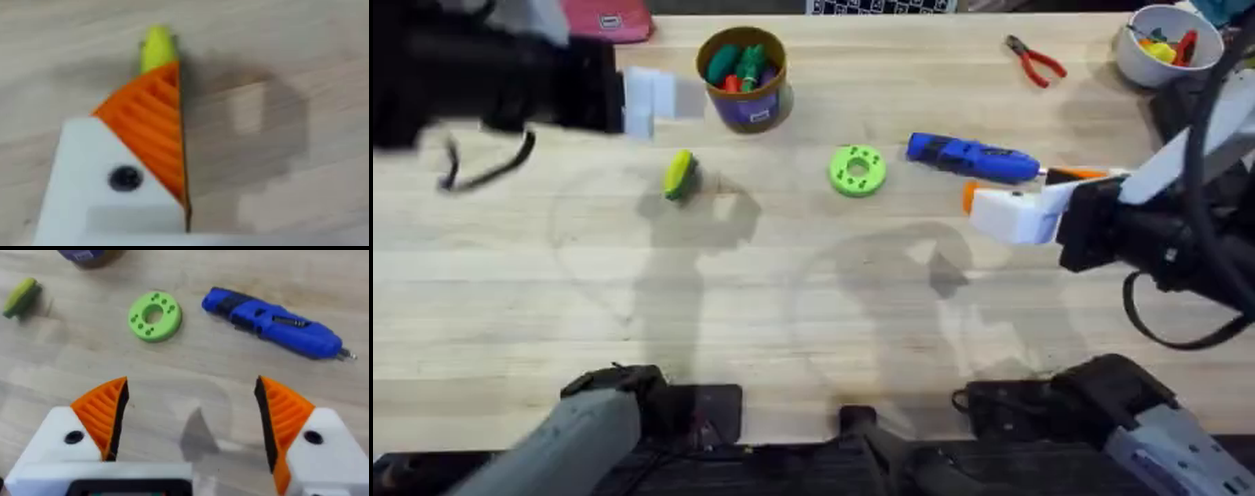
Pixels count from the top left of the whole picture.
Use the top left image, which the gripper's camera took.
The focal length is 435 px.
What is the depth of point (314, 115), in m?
0.424
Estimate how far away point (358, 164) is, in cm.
41.9
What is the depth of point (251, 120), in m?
0.419
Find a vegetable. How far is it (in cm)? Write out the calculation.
Location: (158, 50)
Endpoints: (140, 49), (177, 49)
Apparent size = 177 − 140 = 37 px
Physical size ≈ 3.5 cm
Distance = focal length × physical size ÷ apparent size = 435 × 3.5 ÷ 37 = 41.1 cm
